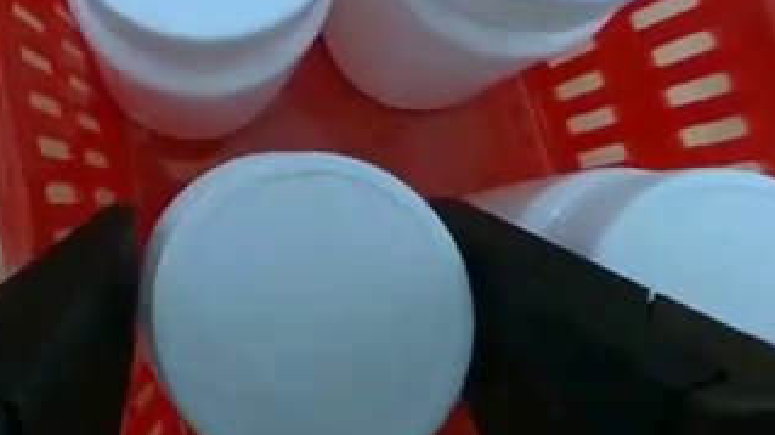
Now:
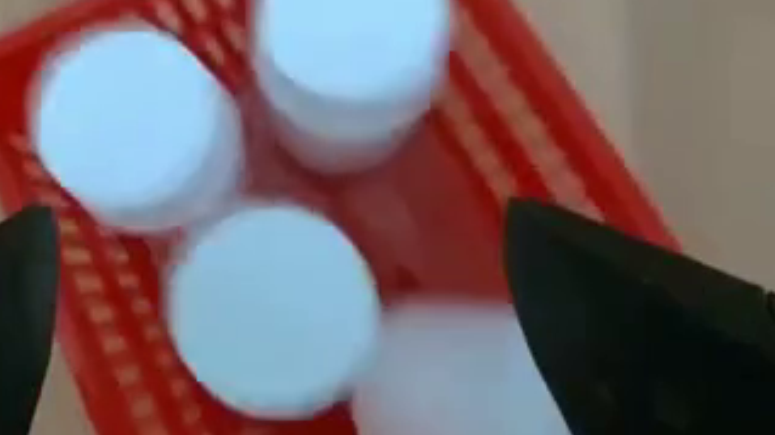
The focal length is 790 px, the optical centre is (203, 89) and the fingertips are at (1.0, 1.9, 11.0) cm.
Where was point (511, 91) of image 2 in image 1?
[687, 30]
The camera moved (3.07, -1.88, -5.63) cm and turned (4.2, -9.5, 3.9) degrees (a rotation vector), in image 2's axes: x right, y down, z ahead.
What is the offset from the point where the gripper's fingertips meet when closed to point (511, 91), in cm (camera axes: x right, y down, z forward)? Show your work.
In image 1: (687, 30)
Lens distortion: small
Without the rotation = (687, 30) rotated by (-4.2, 9.5, -3.9) degrees = (882, 43)
Shift in x = 882 - 511 = 371 px
Pixels from centre = 882 - 203 = 679 px
Depth = (focal length * move right - pixels from centre * move ahead) / shift = (790 * 3.07 - 679 * (-5.63)) / 371 = (2425.3 - (-3822.77)) / 371 = 6248.07 / 371 = 16.8 cm
Right of the camera = (x - centre x) * depth / focal length = (511 - 203) * 16.8 / 790 = 6.5 cm
Down from the camera = (y - centre y) * depth / focal length = (91 - 89) * 16.8 / 790 = 0.0 cm
From the fingertips = (right, down, depth) - fingertips = (6.5, 0.0, 16.8) - (1.0, 1.9, 11.0) = (5.5, -1.9, 5.8) cm
Would the fingertips close on that exact spot? no
